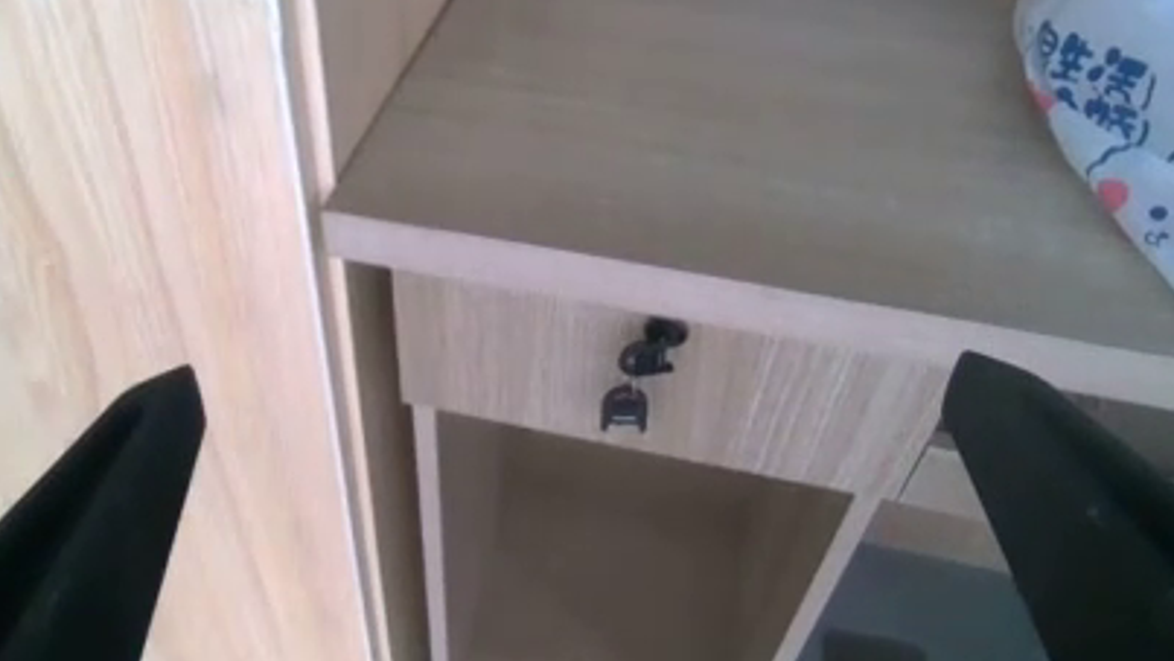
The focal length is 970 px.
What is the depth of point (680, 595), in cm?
99.9
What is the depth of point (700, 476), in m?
1.085
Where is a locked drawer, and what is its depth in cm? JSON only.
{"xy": [793, 412], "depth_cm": 51.0}
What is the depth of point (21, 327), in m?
0.585
